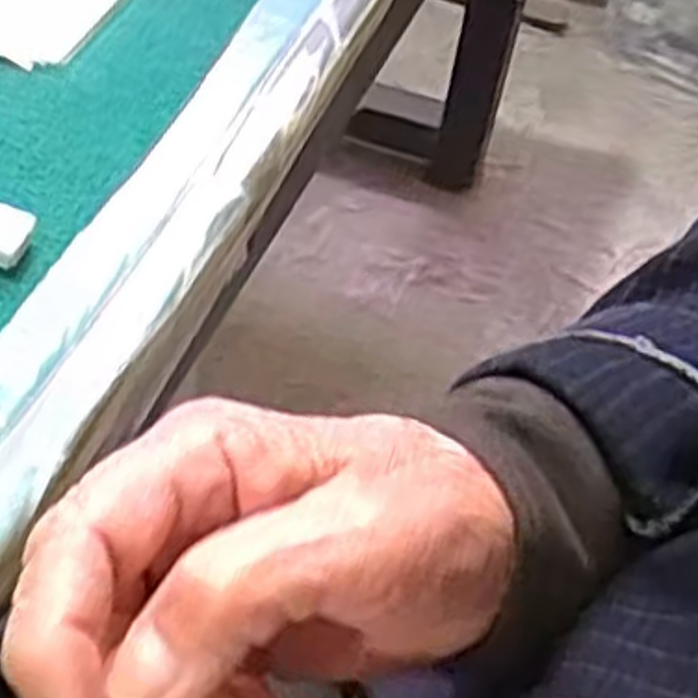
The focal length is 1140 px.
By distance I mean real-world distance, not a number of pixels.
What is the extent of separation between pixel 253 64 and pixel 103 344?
179 mm

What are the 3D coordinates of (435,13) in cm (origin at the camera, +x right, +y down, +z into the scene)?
(12.0, -46.5, 157.6)

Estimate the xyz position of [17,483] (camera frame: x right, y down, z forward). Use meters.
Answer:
(-0.105, 0.043, 0.360)

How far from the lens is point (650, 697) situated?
24.3cm

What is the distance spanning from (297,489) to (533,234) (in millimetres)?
1120

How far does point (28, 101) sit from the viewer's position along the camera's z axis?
477 mm

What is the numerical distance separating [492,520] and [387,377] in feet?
2.819

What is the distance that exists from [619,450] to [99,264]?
0.218 metres

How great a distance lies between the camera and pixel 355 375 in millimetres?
1112

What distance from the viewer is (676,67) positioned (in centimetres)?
153.1

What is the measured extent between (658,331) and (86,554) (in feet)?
0.525

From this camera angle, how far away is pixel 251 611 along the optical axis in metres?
0.221

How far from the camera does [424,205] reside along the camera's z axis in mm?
1342

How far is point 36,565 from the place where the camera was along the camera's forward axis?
21.9cm

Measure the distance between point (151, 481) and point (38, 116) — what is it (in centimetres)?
28.5

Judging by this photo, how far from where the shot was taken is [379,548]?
22.8cm

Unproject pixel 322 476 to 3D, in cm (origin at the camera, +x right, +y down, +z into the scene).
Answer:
(-0.6, 2.6, 24.6)

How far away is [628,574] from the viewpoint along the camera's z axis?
0.900ft
